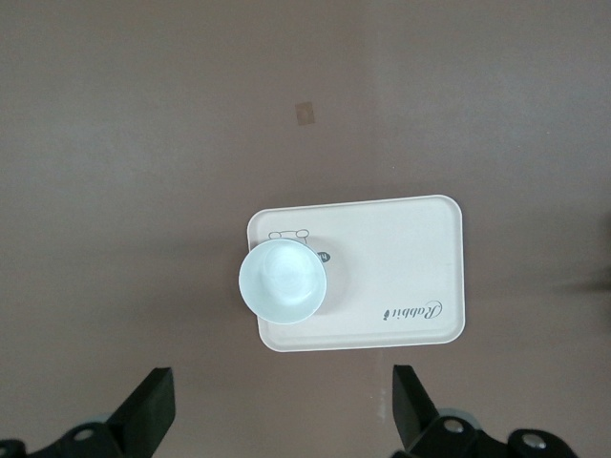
Based on this photo, what's the distance between the white bowl at (283, 282) and the cream rectangular tray at (419, 239)? Round it.
0.21 meters.
How wide is the white bowl from the gripper's point of view? Round it.
0.12 meters.
